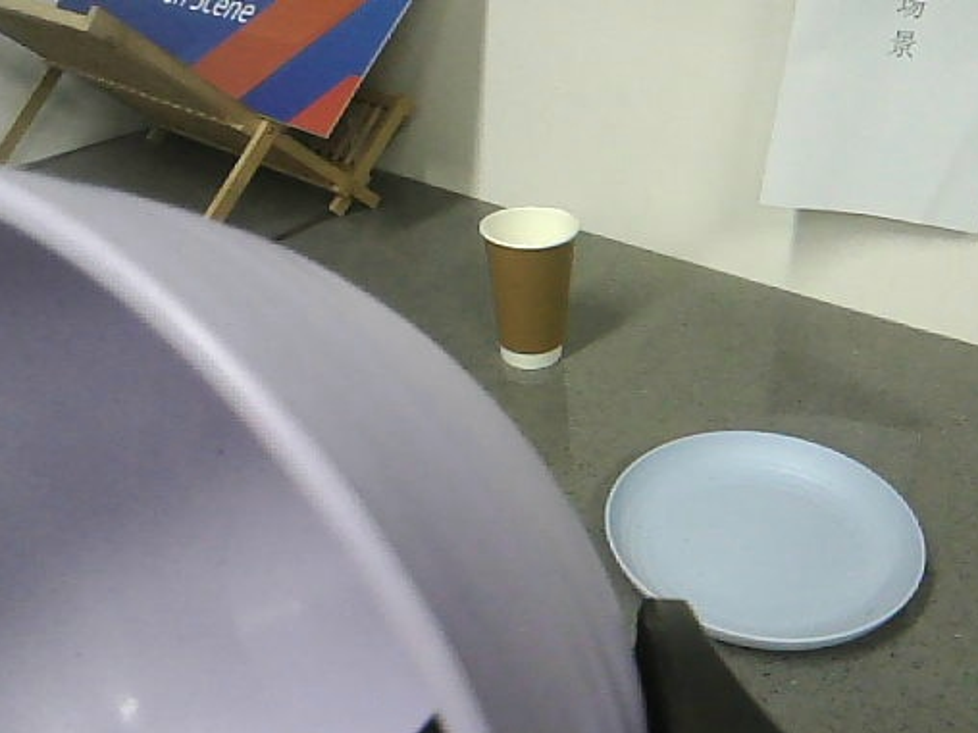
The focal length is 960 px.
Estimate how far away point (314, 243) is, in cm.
110.1
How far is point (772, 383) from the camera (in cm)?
87.5
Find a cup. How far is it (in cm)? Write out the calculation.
Location: (530, 241)
Edge pixels: (529, 206), (529, 368)
Size in pixels = 368 - 206 = 162 px
Real size ≈ 14.7 cm
Depth = focal length * real size / size in pixels = 960 * 14.7 / 162 = 87.1 cm
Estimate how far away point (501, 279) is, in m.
0.82
